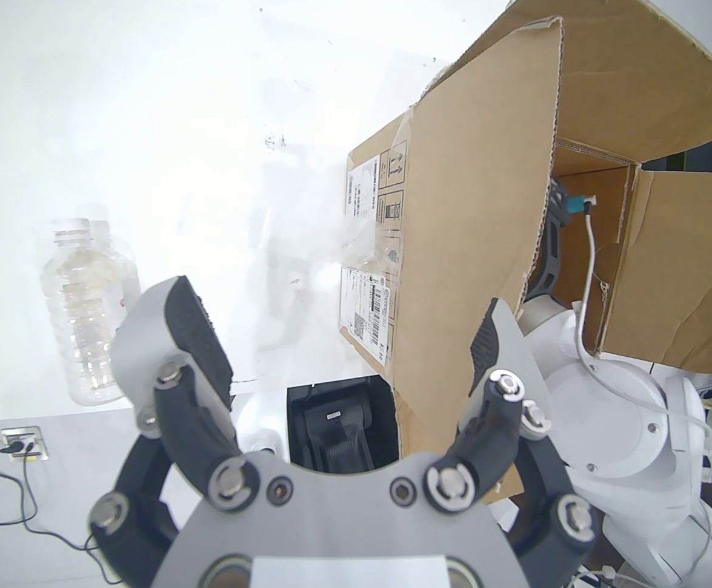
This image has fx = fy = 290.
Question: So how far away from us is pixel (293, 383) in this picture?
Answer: 40.1 cm.

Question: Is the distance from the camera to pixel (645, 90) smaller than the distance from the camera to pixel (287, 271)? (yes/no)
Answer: Yes.

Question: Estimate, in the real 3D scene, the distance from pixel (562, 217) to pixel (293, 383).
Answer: 36.0 cm.

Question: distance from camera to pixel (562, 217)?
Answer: 24.7 cm.

